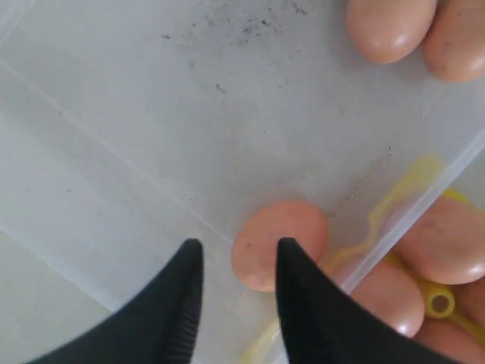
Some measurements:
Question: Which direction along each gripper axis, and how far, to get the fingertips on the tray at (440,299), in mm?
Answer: 102 millimetres right; 58 millimetres down; 53 millimetres forward.

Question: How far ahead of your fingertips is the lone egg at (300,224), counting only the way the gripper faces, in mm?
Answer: 77 millimetres.

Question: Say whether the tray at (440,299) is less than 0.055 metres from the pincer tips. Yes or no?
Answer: No.

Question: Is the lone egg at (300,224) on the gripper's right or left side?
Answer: Right.

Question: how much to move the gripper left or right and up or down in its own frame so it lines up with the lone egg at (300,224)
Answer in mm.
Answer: 33 millimetres right; 28 millimetres down.

